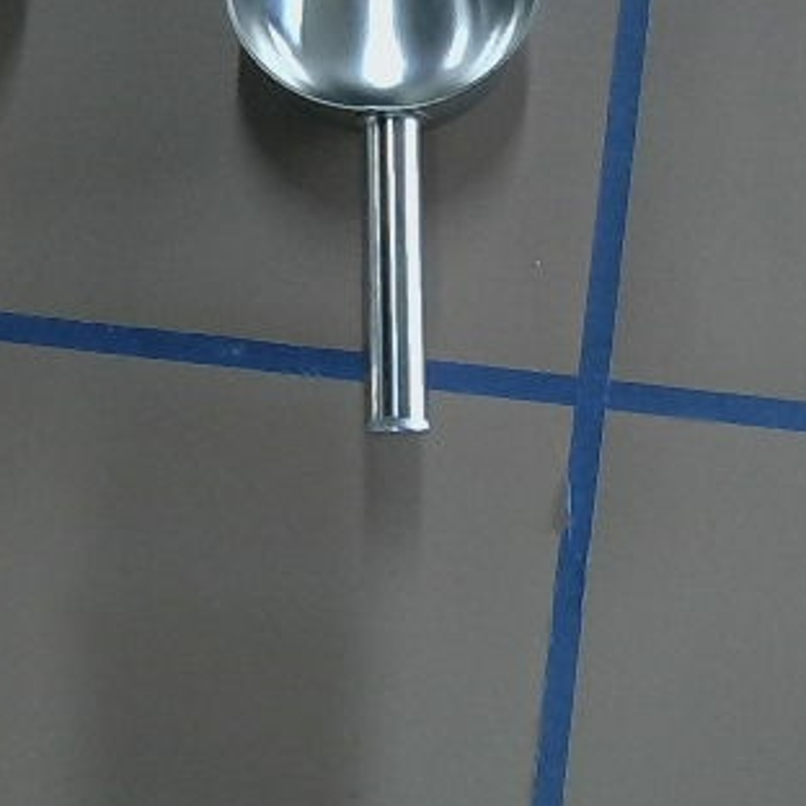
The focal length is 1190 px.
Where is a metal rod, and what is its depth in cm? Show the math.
Pixel: (393, 135)
Edges: (395, 114), (397, 432)
Size in the image = √((397 − 395)² + (432 − 114)²) = 318 px
Physical size ≈ 9.5 cm
Distance = focal length × physical size ÷ size in the image = 1190 × 9.5 ÷ 318 = 35.6 cm
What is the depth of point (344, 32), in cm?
37.7
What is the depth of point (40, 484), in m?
0.396
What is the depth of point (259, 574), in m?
0.392
